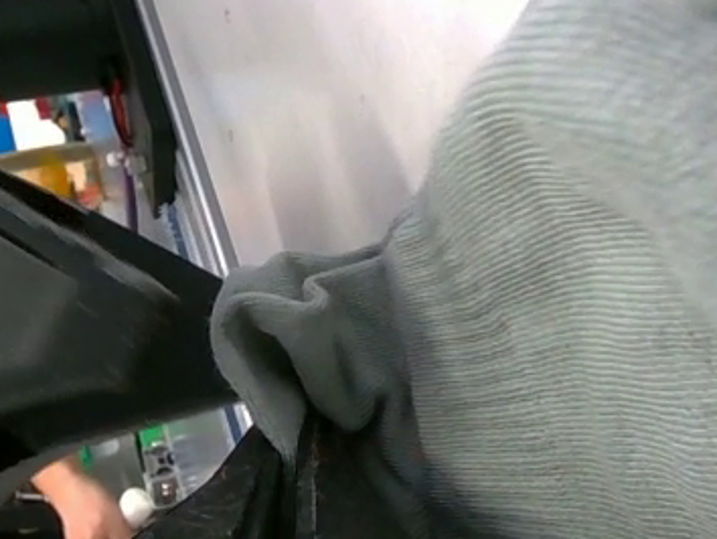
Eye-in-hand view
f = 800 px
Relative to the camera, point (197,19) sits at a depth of 255 millimetres.
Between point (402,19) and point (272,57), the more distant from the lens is point (272,57).
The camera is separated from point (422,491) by 125 millimetres.
